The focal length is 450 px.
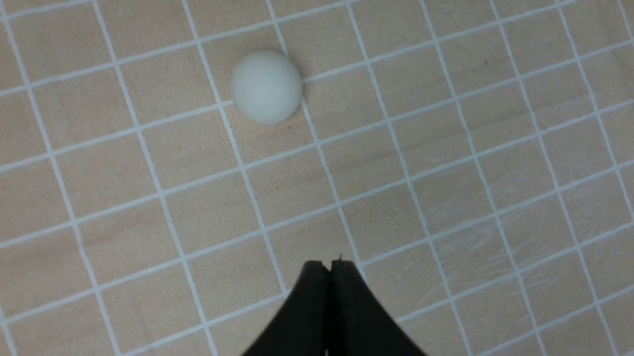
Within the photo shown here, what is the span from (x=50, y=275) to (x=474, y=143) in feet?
0.86

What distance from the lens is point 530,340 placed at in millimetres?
287

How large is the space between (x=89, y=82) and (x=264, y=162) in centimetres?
10.7

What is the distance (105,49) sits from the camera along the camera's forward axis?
256 millimetres

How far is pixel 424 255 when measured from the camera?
0.28 meters

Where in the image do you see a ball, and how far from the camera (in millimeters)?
[267, 86], 236 millimeters

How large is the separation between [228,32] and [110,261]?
148mm

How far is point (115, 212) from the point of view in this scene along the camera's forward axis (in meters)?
0.25

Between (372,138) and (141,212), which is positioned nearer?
(141,212)

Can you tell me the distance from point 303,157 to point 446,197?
9.4 cm

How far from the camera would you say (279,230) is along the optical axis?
0.868ft

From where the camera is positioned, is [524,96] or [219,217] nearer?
[219,217]

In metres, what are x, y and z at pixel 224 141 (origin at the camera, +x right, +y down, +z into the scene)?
(-0.056, -0.025, 0.263)

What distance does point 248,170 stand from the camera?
0.26 meters

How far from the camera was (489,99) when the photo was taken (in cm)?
29.5

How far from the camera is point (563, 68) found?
1.004 ft

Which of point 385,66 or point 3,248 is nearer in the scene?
point 3,248

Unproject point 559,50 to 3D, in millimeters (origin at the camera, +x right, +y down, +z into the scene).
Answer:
(164, -92, 307)
